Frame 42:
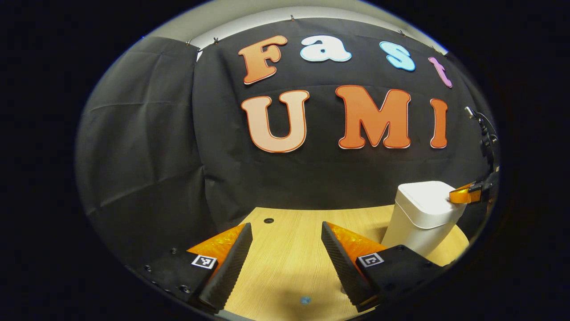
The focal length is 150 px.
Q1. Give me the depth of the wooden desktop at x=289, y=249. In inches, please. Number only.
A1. 16.3

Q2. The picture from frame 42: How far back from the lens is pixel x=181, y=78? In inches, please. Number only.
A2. 16.5

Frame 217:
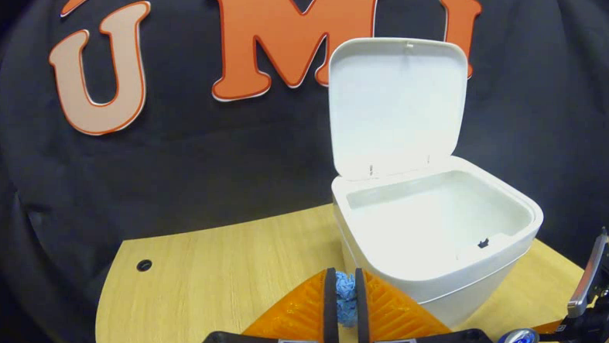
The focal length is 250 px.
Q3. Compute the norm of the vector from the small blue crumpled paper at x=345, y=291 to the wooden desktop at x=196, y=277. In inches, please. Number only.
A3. 19.7

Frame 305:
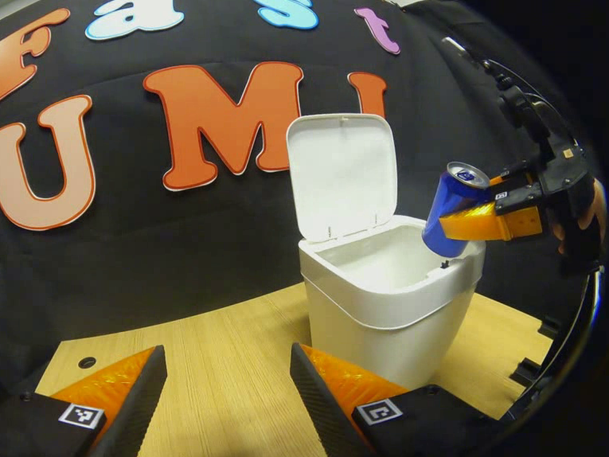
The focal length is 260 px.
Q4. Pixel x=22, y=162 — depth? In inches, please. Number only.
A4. 9.7

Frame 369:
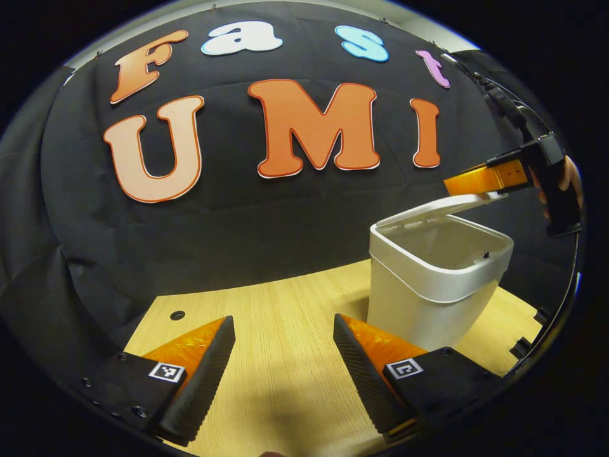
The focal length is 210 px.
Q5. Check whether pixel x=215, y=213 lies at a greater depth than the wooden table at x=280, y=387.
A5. yep

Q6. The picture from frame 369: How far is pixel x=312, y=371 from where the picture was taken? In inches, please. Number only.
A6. 12.1

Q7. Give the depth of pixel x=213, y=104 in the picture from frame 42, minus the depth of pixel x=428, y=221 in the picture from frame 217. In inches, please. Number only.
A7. 7.4

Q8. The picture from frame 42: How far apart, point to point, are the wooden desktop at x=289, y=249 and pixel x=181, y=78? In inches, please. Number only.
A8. 37.1

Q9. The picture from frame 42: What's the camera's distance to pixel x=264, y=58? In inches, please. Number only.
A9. 20.0

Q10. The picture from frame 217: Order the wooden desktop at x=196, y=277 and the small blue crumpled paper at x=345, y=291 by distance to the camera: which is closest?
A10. small blue crumpled paper

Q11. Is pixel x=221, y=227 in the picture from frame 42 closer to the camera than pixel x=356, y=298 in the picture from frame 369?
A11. nope

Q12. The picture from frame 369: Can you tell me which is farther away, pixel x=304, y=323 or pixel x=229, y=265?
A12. pixel x=229, y=265

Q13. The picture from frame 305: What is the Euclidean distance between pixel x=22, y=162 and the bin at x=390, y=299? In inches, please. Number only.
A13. 26.0

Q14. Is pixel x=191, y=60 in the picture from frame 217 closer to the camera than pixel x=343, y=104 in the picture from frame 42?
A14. yep

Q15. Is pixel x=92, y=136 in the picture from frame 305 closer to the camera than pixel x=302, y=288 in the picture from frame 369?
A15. yep

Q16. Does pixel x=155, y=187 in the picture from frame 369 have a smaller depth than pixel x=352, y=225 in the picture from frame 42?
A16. yep

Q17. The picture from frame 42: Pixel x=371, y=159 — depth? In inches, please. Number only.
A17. 20.9

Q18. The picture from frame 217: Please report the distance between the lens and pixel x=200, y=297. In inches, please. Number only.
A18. 16.9

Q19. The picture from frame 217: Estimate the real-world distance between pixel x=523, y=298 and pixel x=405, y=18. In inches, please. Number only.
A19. 30.2

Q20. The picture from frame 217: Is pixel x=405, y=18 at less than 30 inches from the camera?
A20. yep

